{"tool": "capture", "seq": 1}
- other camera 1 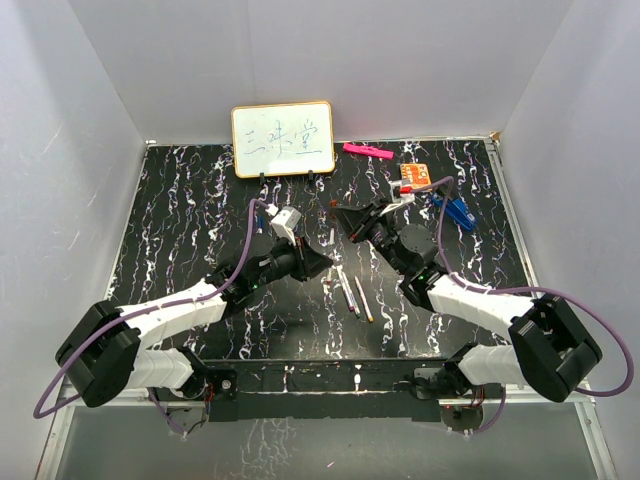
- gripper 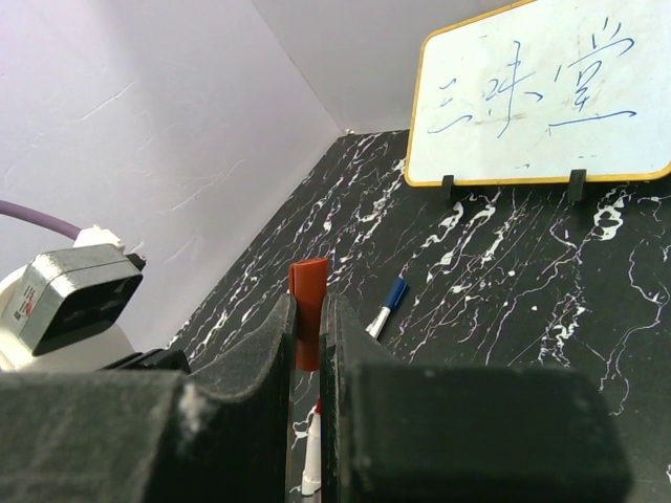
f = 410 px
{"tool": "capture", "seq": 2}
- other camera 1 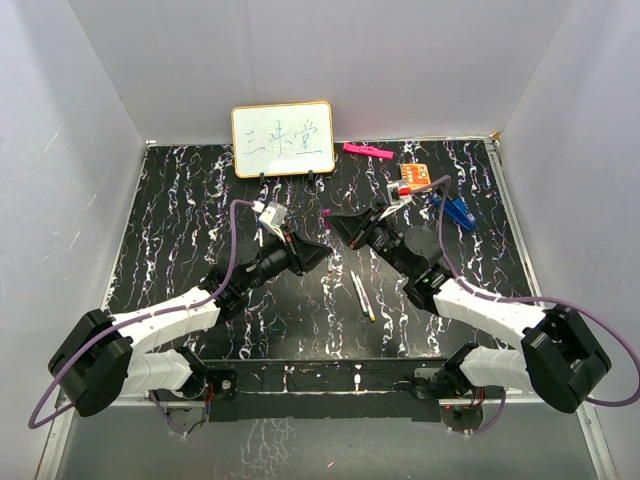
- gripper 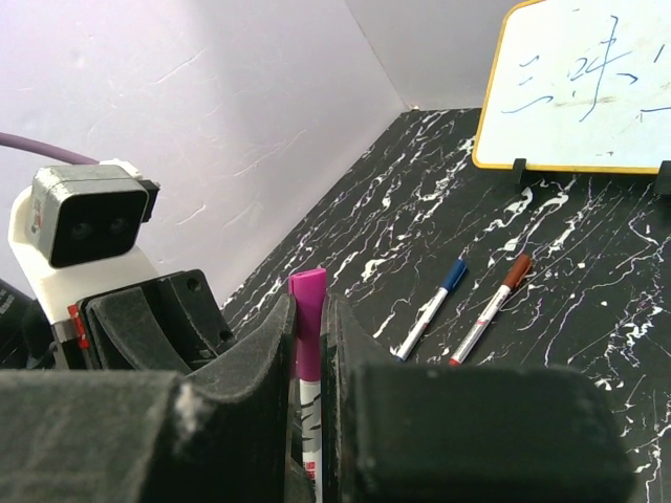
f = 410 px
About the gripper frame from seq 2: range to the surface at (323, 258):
656 mm.
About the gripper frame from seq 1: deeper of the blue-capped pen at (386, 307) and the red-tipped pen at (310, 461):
The blue-capped pen.
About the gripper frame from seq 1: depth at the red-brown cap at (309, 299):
141 mm.
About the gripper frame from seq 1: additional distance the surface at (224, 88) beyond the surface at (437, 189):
173 mm.
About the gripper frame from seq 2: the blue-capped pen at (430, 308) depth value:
450 mm.
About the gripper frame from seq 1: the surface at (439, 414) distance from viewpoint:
32 mm.
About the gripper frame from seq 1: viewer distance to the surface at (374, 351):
90 mm.
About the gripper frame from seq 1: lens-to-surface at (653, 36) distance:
371 mm.
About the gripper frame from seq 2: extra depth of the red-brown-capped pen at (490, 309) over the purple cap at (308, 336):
257 mm.
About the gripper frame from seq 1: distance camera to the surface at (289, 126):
828 mm.
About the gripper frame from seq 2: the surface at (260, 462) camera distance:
62 mm.
